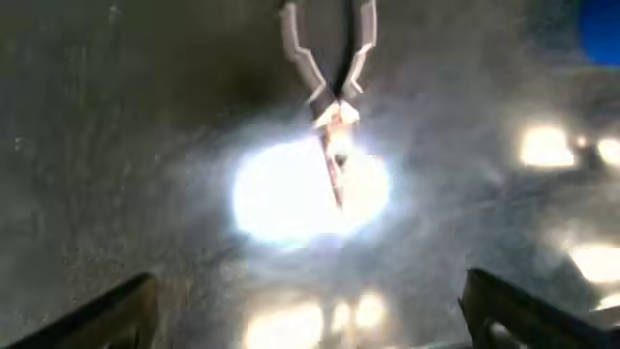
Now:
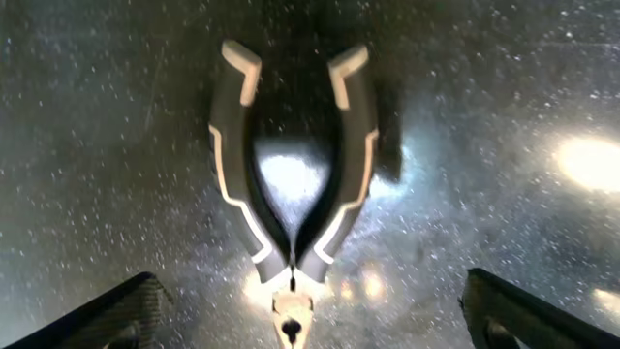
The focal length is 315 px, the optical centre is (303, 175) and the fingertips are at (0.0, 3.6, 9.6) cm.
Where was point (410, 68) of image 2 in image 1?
out of view
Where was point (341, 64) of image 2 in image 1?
out of view
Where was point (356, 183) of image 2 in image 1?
[370, 26]
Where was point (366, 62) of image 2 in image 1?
out of view
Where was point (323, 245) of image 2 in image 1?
[356, 77]
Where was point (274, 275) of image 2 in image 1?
[326, 108]
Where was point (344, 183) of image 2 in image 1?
[362, 30]
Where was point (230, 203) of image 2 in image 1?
[299, 51]
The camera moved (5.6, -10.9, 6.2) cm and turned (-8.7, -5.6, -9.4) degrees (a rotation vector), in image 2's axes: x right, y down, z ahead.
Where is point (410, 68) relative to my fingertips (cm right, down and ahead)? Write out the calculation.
Match in image 1: out of view, so can't triangulate
Estimated depth ≈ 10.8 cm
Right of the camera = (x - centre x) * depth / focal length = (410 - 303) * 10.8 / 315 = 3.7 cm
Down from the camera = (y - centre y) * depth / focal length = (68 - 175) * 10.8 / 315 = -3.7 cm
Offset = (right, down, depth) - fingertips = (3.7, -3.7, 10.8) - (0.0, 3.6, 9.6) = (3.7, -7.3, 1.2) cm
Between the fingers? no
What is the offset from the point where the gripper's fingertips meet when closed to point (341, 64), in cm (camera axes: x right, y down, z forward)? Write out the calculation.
Match in image 1: out of view, so can't triangulate
Estimated depth ≈ 9.2 cm
Right of the camera = (x - centre x) * depth / focal length = (341 - 303) * 9.2 / 315 = 1.1 cm
Down from the camera = (y - centre y) * depth / focal length = (64 - 175) * 9.2 / 315 = -3.2 cm
Offset = (right, down, depth) - fingertips = (1.1, -3.2, 9.2) - (0.0, 3.6, 9.6) = (1.1, -6.8, -0.4) cm
Between the fingers? no
